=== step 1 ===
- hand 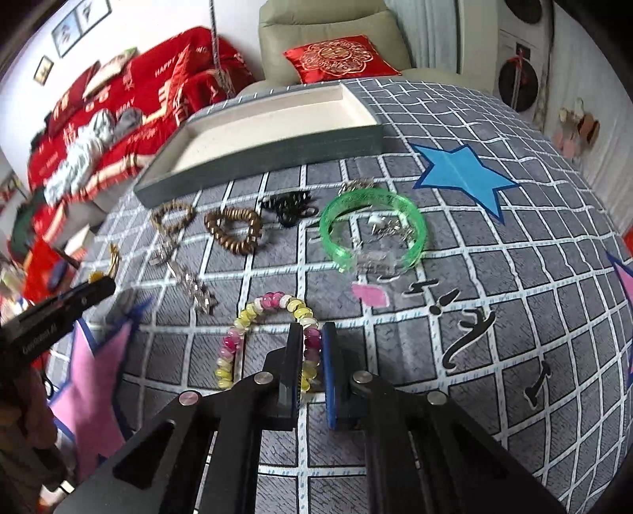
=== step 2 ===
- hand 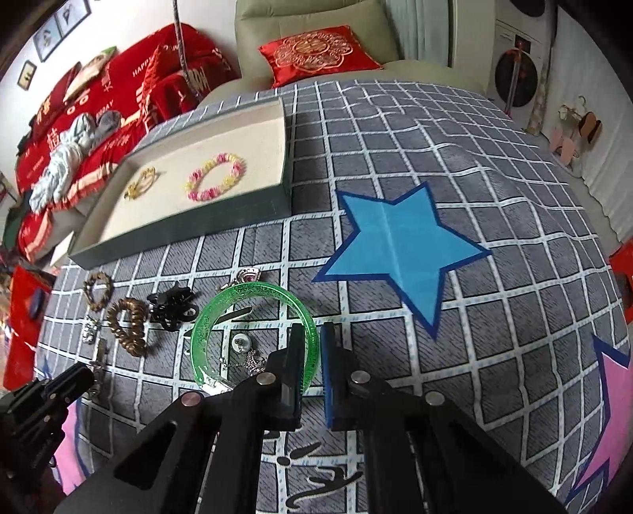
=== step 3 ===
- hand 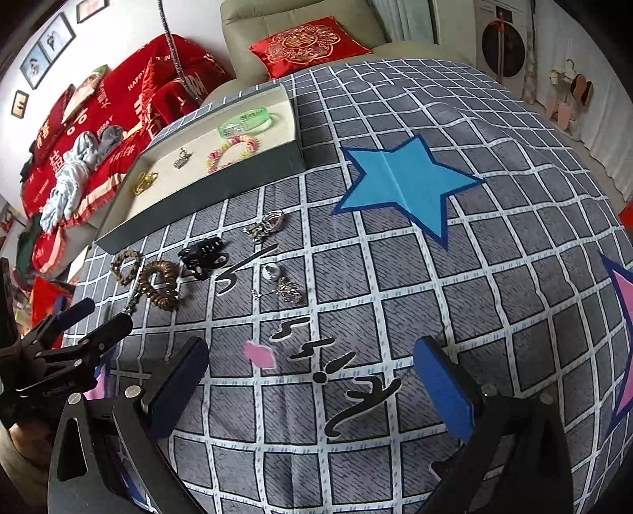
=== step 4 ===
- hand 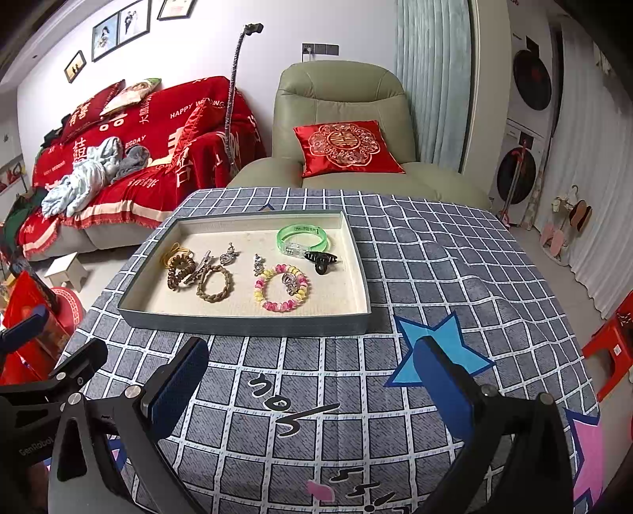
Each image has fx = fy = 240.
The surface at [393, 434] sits 164 millimetres from the camera.
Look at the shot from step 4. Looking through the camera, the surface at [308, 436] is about 167 millimetres away.
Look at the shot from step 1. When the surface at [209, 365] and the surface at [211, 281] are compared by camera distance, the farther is the surface at [211, 281].
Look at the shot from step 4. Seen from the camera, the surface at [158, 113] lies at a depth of 1138 millimetres.
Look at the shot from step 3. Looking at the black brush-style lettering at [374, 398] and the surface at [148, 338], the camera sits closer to the black brush-style lettering at [374, 398].
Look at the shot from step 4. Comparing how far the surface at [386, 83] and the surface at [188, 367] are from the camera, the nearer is the surface at [188, 367].
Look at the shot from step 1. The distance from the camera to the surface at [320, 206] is 195 millimetres.
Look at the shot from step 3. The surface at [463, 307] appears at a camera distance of 123 millimetres.
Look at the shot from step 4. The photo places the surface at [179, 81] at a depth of 1201 millimetres.
